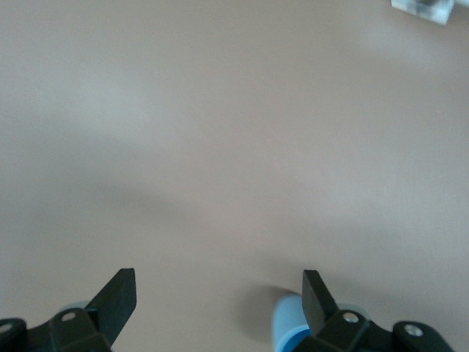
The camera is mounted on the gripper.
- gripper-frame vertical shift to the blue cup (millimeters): down: 109
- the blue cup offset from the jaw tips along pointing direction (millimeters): 129
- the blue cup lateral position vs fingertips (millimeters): right: 68
